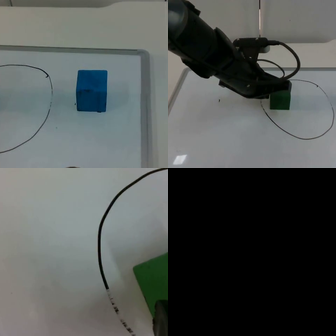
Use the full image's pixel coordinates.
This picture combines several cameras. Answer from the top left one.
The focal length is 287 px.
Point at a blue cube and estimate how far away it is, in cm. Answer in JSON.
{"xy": [92, 90], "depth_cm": 43.7}
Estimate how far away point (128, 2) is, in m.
0.695
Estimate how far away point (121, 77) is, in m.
0.521
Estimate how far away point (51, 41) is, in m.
0.614
